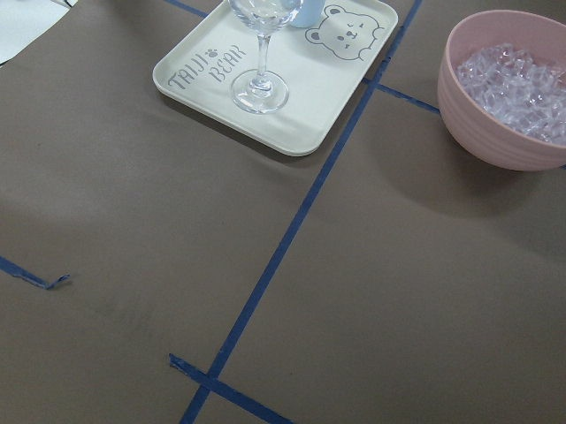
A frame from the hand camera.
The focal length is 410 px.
1. Give me the depth of the point at (424, 270).
41.0 cm
2. When you look at this photo, can you tell me which of the two, the point at (392, 401) or the point at (244, 246), is positioned farther away from the camera that took it?
the point at (244, 246)
3. The point at (467, 390) is how far from the camera?
35.9 cm
